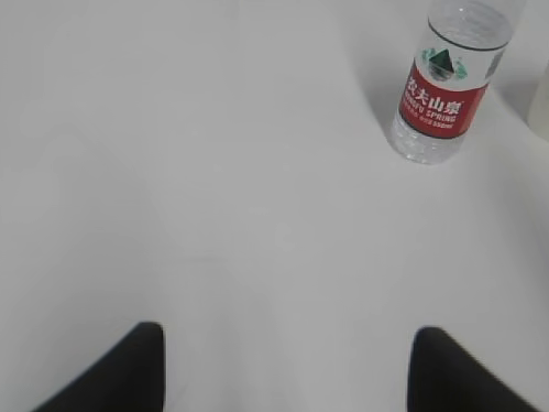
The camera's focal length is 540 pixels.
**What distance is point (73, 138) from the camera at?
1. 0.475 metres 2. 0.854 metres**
1. 0.475 metres

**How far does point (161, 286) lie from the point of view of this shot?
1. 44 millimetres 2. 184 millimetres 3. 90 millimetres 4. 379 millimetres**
4. 379 millimetres

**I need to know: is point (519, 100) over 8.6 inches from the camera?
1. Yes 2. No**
1. Yes

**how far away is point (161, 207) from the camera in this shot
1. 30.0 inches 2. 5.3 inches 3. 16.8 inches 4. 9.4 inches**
3. 16.8 inches

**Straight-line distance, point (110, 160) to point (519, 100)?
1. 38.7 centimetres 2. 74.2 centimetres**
1. 38.7 centimetres

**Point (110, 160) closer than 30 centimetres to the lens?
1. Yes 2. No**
2. No

